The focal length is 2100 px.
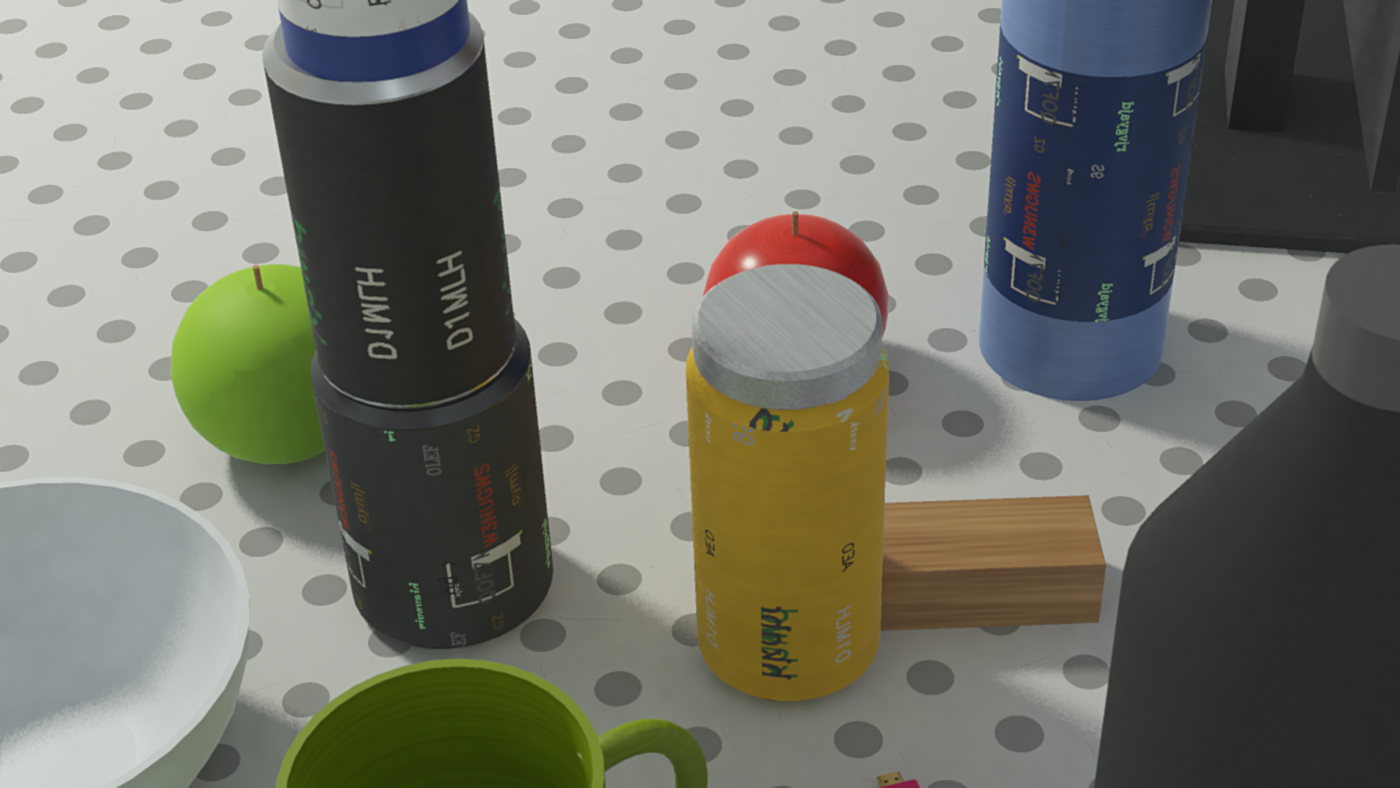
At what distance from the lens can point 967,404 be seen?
2.778 ft

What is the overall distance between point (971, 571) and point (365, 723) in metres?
0.230

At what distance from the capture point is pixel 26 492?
2.392 ft

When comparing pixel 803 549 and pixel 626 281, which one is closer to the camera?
pixel 803 549

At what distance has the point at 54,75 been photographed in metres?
1.072

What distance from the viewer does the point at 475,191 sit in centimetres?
64.2

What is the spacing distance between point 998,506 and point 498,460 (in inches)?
7.23

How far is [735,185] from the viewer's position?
0.975 metres

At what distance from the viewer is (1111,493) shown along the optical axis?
31.61 inches

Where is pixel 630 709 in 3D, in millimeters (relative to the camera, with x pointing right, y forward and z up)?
(-24, 725, -109)

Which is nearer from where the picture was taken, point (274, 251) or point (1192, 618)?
point (1192, 618)

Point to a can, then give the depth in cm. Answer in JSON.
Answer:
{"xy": [442, 508], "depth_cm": 70.2}

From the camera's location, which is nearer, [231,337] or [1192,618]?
[1192,618]

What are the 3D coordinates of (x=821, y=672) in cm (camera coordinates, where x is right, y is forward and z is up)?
(4.1, 71.1, -9.4)

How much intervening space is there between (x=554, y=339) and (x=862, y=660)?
0.767ft

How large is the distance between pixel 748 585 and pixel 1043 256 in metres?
0.204

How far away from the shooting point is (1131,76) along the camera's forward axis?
751mm

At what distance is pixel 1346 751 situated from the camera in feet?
1.302

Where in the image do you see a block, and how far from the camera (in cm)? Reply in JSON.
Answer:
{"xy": [991, 563], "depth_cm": 73.3}
